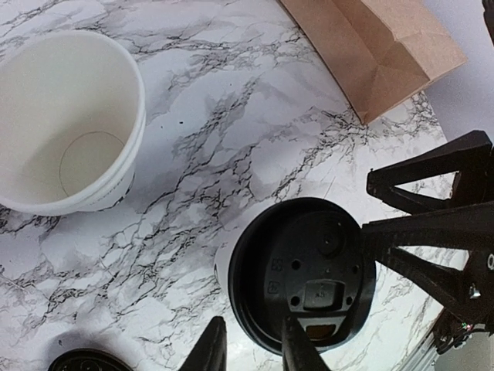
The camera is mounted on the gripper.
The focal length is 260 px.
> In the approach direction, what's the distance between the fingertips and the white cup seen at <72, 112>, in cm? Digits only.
8.5
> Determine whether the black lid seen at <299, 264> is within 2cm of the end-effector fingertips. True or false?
false
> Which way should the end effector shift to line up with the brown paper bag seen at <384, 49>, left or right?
right
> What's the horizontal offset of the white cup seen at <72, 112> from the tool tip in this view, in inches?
left 4.7
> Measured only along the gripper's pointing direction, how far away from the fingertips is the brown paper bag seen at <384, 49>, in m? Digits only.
0.228
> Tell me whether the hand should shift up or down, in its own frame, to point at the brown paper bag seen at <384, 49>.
up
